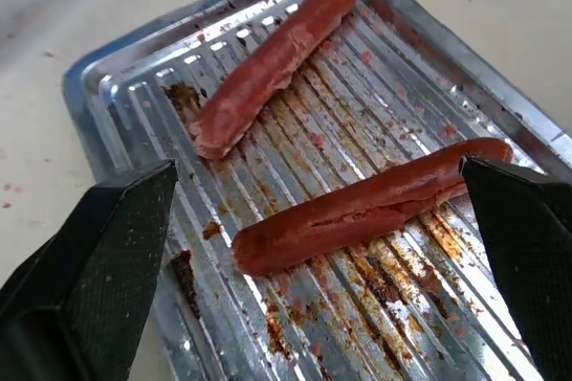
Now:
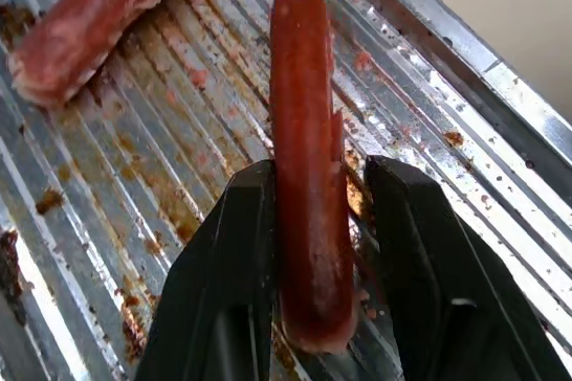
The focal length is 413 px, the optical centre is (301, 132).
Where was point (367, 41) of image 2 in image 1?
[450, 113]
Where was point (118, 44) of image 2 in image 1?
[258, 114]
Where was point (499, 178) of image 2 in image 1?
hidden
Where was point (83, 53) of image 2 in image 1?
[239, 122]
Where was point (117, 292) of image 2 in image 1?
[262, 301]
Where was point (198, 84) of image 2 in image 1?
[318, 145]
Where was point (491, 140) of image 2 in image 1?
hidden
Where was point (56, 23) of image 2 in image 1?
[223, 100]
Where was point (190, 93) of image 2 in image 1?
[312, 152]
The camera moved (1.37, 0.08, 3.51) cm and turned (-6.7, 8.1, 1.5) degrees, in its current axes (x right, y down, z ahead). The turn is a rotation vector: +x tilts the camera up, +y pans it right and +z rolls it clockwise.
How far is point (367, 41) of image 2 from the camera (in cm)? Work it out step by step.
Match in image 1: (450, 113)
Lens distortion: small
With the camera's turn undone = (450, 113) rotated by (6.7, -8.1, -1.5) degrees = (387, 63)
Parallax in y = 63 - 41 = 22 px
Pixels from centre = 63 - 132 = -69 px
Depth = (focal length * move down - pixels from centre * move ahead) / parallax = (413 * 0.08 - (-69) * 3.51) / 22 = (33.04 - (-242.19)) / 22 = 275.23 / 22 = 12.5 cm
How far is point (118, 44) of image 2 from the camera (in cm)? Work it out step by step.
Match in image 1: (258, 114)
Lens distortion: small
With the camera's turn undone = (258, 114) rotated by (6.7, -8.1, -1.5) degrees = (196, 66)
Parallax in x = 196 - 118 = 78 px
Pixels from centre = 196 - 301 = -105 px
Depth = (focal length * move right - pixels from centre * move ahead) / parallax = (413 * 1.37 - (-105) * 3.51) / 78 = (565.81 - (-368.55)) / 78 = 934.36 / 78 = 12.0 cm
